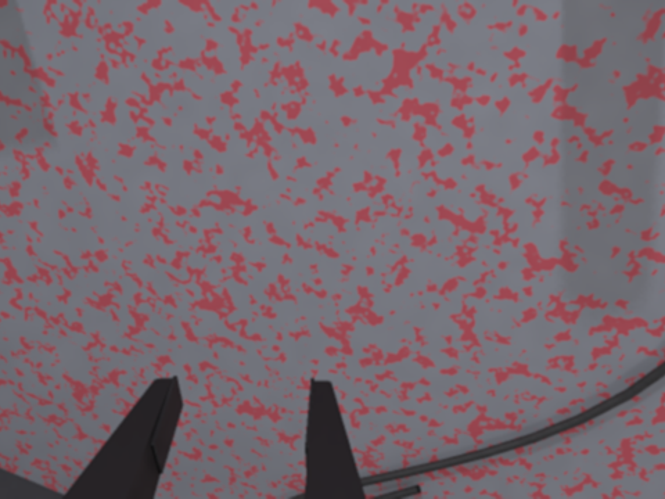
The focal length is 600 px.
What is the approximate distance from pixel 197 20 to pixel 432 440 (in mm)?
255

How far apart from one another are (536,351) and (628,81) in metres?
0.137

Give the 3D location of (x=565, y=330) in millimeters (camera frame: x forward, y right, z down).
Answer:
(289, 113, 39)

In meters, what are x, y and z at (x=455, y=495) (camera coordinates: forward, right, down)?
(0.371, 0.076, 0.152)

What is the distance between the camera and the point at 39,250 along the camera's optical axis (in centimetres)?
34.2

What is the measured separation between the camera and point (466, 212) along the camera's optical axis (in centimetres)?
26.8

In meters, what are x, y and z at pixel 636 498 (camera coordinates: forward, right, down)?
(0.337, 0.173, 0.141)

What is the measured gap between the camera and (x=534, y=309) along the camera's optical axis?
11.29 inches

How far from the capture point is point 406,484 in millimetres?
376

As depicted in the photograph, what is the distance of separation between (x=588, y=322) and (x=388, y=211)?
109 mm

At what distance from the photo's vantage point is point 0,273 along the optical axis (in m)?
0.360

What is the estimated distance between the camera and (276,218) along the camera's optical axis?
29.4 centimetres

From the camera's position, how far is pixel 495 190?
26.0cm

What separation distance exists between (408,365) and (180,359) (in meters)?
0.137

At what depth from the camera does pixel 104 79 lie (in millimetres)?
276

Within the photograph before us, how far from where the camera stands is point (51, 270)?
0.349 meters
